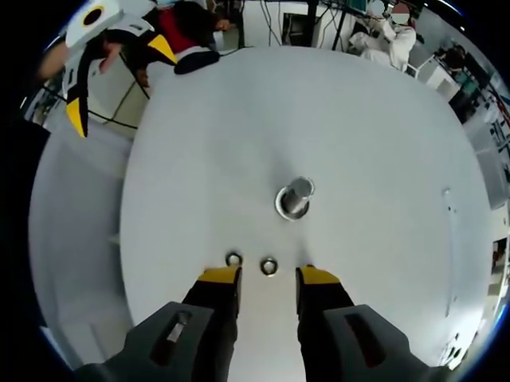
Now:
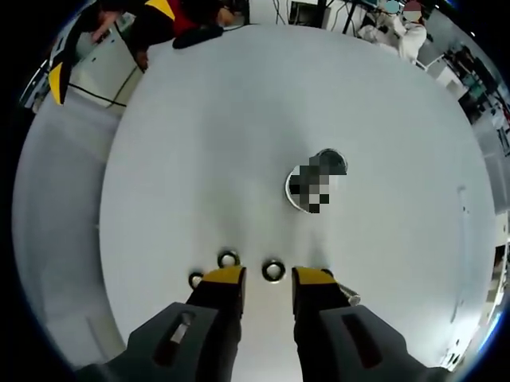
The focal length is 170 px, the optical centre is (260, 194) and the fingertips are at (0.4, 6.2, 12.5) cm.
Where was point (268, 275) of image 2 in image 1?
[265, 270]
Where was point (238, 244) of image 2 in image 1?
[241, 246]
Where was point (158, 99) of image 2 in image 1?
[166, 125]
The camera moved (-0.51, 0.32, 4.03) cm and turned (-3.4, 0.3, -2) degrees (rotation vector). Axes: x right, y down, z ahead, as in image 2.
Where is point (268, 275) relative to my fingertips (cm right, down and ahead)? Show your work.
Match in image 1: (265, 270)
Lens distortion: small
Without the rotation = (265, 270) rotated by (3.4, -0.3, 2) degrees = (262, 258)
Parallax in y = 258 - 275 = -17 px
Pixels from centre = 258 - 194 = 64 px
Depth = (focal length * move down - pixels from centre * move ahead) / parallax = (170 * 0.32 - 64 * 4.03) / (-17) = (54.4 - 257.92) / (-17) = -203.52 / (-17) = 12.0 cm
Right of the camera ≈ 0.6 cm
Down from the camera ≈ 6.2 cm
Offset = (right, down, depth) - fingertips = (0.6, 6.2, 12.0) - (0.4, 6.2, 12.5) = (0.2, 0.0, -0.5) cm
Between the fingers? yes
